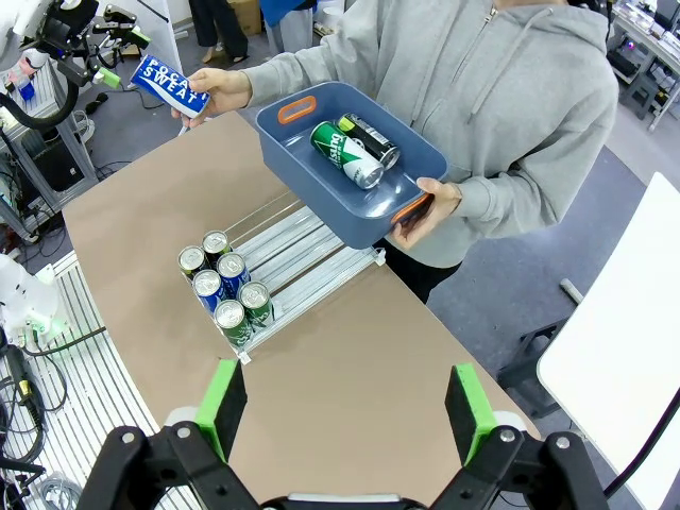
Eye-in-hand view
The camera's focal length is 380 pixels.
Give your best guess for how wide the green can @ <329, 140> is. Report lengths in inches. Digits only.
2

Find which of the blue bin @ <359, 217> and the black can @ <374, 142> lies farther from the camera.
black can

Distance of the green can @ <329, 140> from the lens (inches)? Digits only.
24

